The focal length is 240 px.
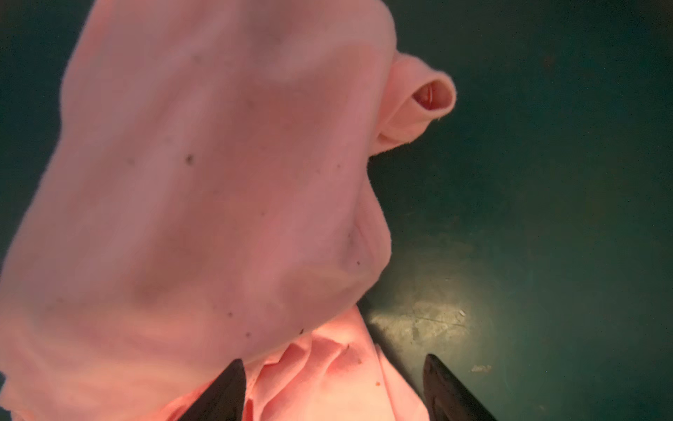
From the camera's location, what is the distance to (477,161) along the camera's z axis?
13.6 cm

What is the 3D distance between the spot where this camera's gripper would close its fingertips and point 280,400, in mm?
62

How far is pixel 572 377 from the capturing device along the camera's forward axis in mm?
142

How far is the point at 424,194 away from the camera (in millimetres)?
140

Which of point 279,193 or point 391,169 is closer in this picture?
point 279,193

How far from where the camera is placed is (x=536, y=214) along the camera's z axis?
13.6 centimetres

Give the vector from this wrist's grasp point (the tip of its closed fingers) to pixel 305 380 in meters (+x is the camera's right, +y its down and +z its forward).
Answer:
(-0.015, 0.036, 0.038)

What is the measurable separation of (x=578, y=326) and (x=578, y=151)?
96 mm

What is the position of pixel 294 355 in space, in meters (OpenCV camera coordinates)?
(-0.021, 0.071, 0.128)

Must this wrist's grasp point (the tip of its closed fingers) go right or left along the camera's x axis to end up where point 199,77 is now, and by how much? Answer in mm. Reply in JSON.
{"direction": "left", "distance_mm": 51}

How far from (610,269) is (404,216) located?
120 mm

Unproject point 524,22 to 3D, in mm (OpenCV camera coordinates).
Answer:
(103, -97, 127)

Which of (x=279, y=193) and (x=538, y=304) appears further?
(x=538, y=304)

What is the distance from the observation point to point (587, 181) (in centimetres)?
13.1

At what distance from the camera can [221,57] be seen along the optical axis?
9.1 centimetres

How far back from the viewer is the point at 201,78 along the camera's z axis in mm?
90

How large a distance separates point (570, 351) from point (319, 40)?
0.689 ft

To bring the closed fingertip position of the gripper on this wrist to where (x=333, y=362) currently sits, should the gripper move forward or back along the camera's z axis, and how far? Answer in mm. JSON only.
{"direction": "forward", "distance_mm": 42}

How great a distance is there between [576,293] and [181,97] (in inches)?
8.79

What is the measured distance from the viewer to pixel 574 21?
125 mm

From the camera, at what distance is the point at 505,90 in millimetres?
131

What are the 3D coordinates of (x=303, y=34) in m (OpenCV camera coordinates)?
(-0.012, -0.067, 0.093)

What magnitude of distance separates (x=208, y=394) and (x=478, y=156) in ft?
0.525

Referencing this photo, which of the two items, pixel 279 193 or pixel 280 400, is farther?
pixel 280 400
